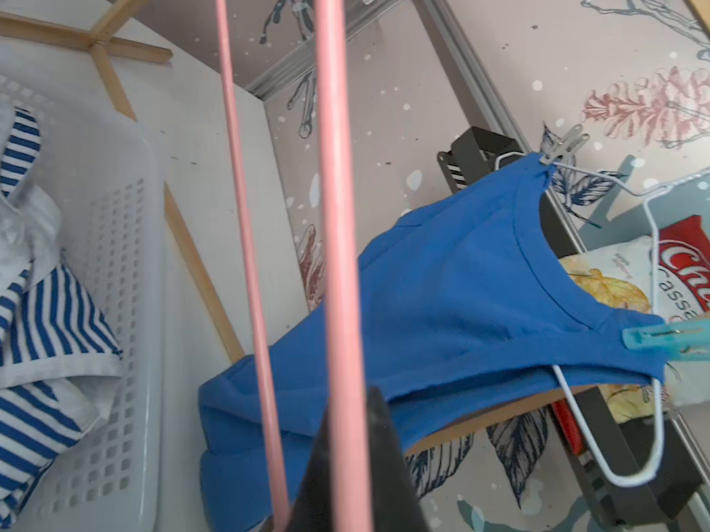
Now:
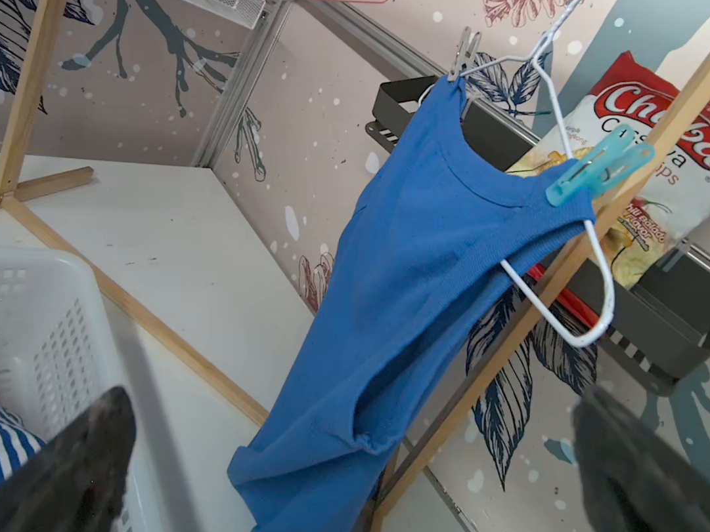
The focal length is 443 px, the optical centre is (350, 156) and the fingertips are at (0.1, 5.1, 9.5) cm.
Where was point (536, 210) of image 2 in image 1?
[605, 341]
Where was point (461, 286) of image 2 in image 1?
[505, 365]
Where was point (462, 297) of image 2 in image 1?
[500, 373]
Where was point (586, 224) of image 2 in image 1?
[654, 382]
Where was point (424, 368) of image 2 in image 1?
[439, 411]
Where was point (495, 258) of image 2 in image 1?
[550, 359]
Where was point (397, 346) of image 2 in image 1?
[423, 381]
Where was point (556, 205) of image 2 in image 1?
[629, 349]
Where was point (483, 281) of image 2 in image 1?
[525, 370]
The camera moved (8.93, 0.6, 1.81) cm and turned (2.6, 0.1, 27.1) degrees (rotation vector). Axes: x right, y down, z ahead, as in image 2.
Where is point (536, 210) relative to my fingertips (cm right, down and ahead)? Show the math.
Match in image 1: (605, 341)
Lens distortion: small
Without the rotation = (605, 341) rotated by (-2.6, -0.1, -27.1) degrees = (669, 225)
Disparity in x = 669 − 536 = 133 px
Pixels from centre = 669 − 350 = 319 px
Depth = (focal length × move right − pixels from centre × move ahead) / disparity = (443 × 8.93 − 319 × 1.81) / 133 = (3955.99 − 577.39) / 133 = 3378.6 / 133 = 25.4 cm
Right of the camera ≈ 10.7 cm
Down from the camera ≈ 2.9 cm
From the fingertips = (right, down, depth) − fingertips = (10.7, 2.9, 25.4) − (0.1, 5.1, 9.5) = (10.6, -2.2, 15.9) cm
If I closed now, would that point be between the fingertips? no
